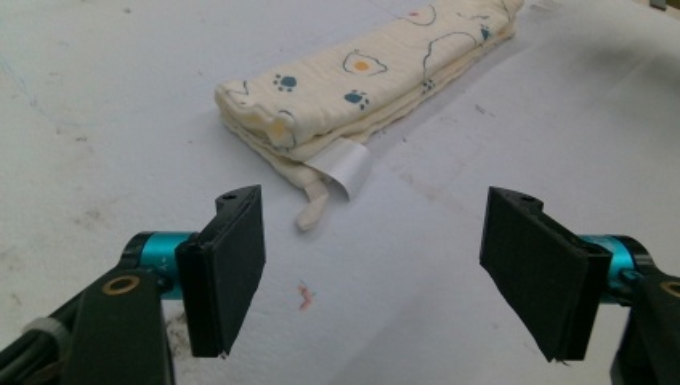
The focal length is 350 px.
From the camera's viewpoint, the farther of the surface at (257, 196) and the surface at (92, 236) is the surface at (92, 236).
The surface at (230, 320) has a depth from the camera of 3 inches.
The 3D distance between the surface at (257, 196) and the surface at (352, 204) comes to 4 inches.
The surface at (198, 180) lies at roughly 7 inches from the camera.
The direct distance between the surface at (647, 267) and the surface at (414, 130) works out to 7 inches.
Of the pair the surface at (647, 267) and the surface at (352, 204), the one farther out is the surface at (352, 204).
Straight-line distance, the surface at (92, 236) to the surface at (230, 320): 5 inches.
